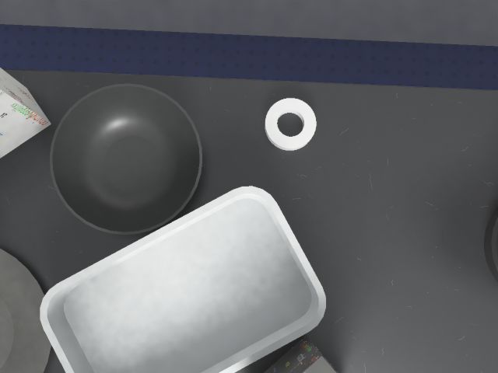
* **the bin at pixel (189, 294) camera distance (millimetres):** 896
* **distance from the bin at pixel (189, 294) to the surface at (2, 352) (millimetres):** 225
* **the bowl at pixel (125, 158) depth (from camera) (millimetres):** 907
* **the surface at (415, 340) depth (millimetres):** 899
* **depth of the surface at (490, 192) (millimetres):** 915
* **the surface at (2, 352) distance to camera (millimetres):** 886
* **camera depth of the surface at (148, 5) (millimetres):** 1593
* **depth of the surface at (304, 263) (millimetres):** 822
